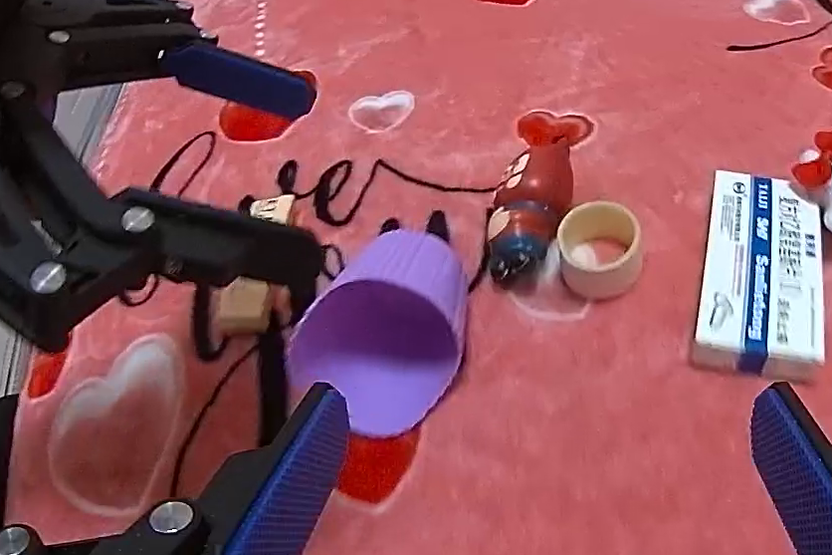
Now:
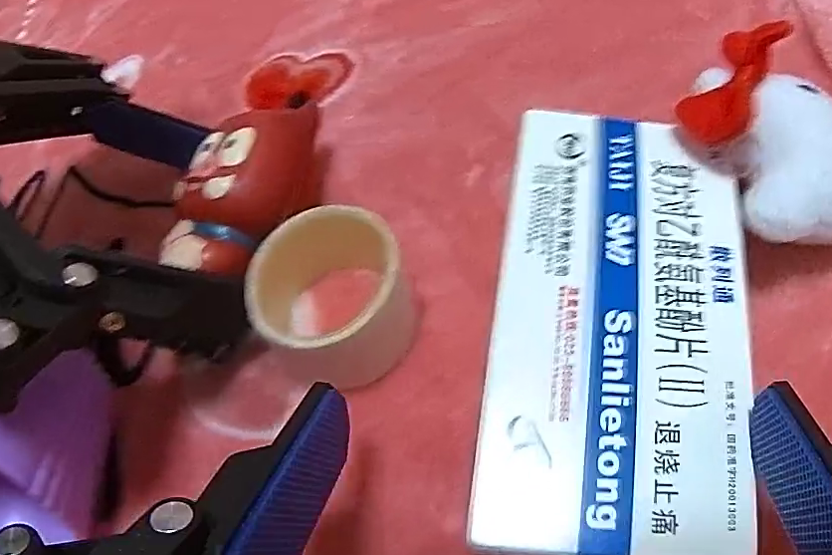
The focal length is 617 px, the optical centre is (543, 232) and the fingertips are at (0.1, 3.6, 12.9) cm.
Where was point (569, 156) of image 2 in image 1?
[738, 192]
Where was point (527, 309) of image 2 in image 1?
[721, 254]
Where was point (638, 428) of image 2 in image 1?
[770, 301]
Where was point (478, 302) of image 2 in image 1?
[690, 254]
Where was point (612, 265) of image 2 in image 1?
[759, 238]
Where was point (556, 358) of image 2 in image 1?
[734, 272]
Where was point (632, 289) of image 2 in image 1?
[768, 248]
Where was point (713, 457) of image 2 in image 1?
[803, 313]
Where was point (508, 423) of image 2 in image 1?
[713, 296]
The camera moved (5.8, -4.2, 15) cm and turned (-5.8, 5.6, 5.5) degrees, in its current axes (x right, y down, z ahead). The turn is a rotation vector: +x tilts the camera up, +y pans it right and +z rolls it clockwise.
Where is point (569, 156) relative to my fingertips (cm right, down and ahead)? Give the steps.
Same point in image 1: (738, 192)
Lens distortion: too large to triangulate
Depth by eye ≈ 15.9 cm
Right of the camera = (x - centre x) × depth / focal length = (569 - 543) × 15.9 / 617 = 0.7 cm
Down from the camera = (y - centre y) × depth / focal length = (156 - 232) × 15.9 / 617 = -2.0 cm
From the fingertips = (right, down, depth) - fingertips = (0.7, -2.0, 15.9) - (0.1, 3.6, 12.9) = (0.6, -5.6, 3.0) cm
Between the fingers? no
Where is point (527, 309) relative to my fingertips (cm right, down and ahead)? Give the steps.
Same point in image 1: (721, 254)
Lens distortion: small
Without the rotation = (721, 254) rotated by (5.8, -5.6, -5.5) degrees = (656, 178)
Parallax in y = 178 - 309 = -131 px
Pixels from centre = 178 - 232 = -54 px
Depth = (focal length × move down - pixels from centre × move ahead) / parallax = (617 × (-4.2) - (-54) × 15) / (-131) = (-2591.4 - (-810)) / (-131) = -1781.4 / (-131) = 13.6 cm
Right of the camera = (x - centre x) × depth / focal length = (527 - 543) × 13.6 / 617 = -0.4 cm
Down from the camera = (y - centre y) × depth / focal length = (309 - 232) × 13.6 / 617 = 1.7 cm
From the fingertips = (right, down, depth) - fingertips = (-0.4, 1.7, 13.6) - (0.1, 3.6, 12.9) = (-0.5, -1.9, 0.7) cm
Between the fingers? maybe
